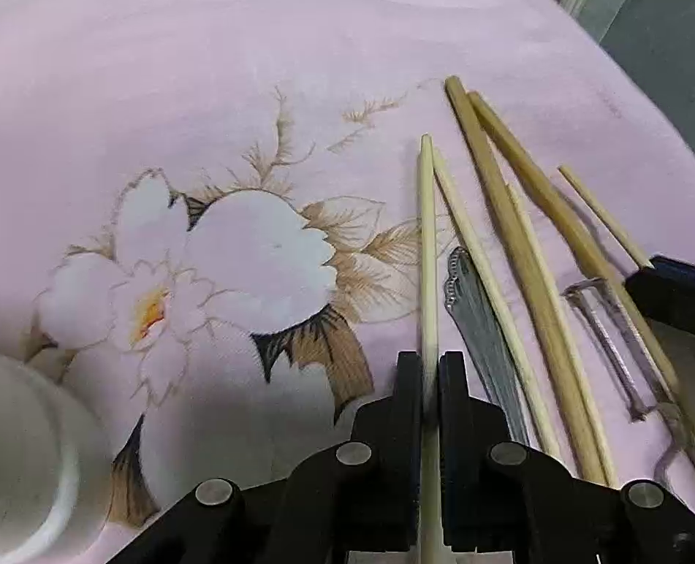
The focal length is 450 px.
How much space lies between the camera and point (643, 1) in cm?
59.1

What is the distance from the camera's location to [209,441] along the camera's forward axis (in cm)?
11.1

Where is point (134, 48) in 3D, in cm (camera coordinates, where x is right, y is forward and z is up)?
(-10.5, 17.3, 10.5)

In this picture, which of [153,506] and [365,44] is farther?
[365,44]

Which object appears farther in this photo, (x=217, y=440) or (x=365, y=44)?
(x=365, y=44)

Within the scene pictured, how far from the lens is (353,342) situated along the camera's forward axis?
0.430 feet

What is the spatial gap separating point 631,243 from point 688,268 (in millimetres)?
25

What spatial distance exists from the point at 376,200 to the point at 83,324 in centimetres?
10.6

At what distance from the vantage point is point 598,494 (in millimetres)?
65

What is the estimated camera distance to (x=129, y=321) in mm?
123

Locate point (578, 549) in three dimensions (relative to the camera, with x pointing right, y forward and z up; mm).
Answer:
(31, 50, -40)

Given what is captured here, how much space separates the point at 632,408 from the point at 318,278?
0.113 metres

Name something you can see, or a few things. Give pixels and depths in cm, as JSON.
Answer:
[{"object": "pink floral cloth", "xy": [203, 50], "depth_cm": 17.7}]

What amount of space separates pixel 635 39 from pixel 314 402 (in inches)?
36.13

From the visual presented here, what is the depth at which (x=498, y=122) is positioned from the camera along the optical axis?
0.575ft

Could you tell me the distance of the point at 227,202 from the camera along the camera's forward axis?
0.145m

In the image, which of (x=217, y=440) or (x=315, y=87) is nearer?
(x=217, y=440)

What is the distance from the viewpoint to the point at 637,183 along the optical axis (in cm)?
17.3
